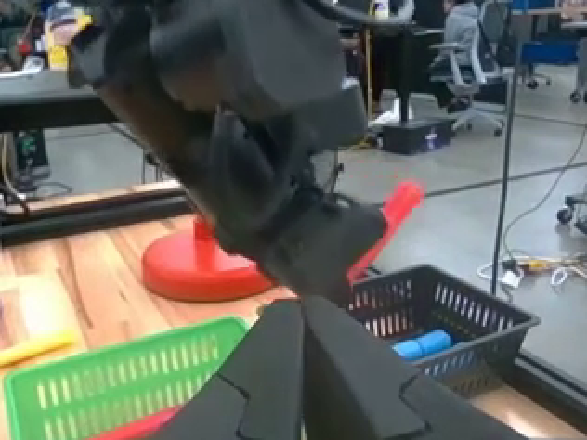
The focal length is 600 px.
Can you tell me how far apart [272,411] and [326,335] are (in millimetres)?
25

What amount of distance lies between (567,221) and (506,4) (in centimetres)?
205.6

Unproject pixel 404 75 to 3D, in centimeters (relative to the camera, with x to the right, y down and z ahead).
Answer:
(82.9, -110.0, 466.0)

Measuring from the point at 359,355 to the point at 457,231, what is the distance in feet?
9.841

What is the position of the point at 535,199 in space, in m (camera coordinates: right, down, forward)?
(1.302, -0.110, 3.366)

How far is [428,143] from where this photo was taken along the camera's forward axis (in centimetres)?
470.6

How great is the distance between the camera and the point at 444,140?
4.801 metres

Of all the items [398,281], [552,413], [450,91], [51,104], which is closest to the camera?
[552,413]

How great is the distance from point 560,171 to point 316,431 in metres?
4.022

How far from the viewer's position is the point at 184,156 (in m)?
0.312

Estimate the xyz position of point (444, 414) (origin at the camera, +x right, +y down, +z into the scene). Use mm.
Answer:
(16, 21, 66)

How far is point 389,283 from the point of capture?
0.477 meters

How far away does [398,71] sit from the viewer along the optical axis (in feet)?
15.405

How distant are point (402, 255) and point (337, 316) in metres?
2.663

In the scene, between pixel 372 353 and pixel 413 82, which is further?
pixel 413 82

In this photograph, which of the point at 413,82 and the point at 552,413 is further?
the point at 413,82

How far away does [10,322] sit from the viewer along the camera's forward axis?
0.527m

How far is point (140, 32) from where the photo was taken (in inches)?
11.06

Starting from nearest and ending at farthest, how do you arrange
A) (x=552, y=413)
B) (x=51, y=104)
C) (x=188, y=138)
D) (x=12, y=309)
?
(x=188, y=138)
(x=552, y=413)
(x=12, y=309)
(x=51, y=104)

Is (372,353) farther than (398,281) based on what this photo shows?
No

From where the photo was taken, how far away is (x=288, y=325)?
0.298 ft

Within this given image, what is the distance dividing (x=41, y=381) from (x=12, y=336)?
6.99 inches

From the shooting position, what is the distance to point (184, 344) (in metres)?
0.393
